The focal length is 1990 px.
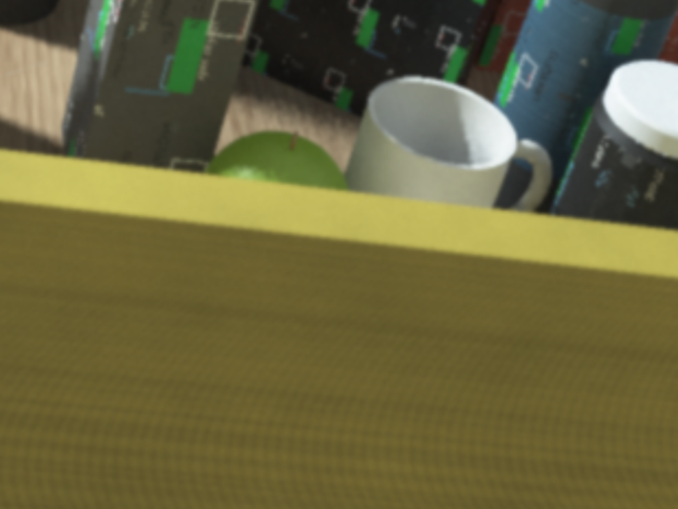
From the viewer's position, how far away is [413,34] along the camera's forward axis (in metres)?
1.168

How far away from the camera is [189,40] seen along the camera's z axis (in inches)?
39.92

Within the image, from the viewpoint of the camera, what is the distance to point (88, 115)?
104.3 centimetres

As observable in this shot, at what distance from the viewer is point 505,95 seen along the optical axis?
113.8 centimetres

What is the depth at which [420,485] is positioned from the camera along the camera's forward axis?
1.806ft

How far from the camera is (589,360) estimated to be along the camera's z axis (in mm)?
530

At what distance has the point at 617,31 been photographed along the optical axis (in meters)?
1.080

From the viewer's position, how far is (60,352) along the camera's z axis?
1.635ft

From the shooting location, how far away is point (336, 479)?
544 millimetres
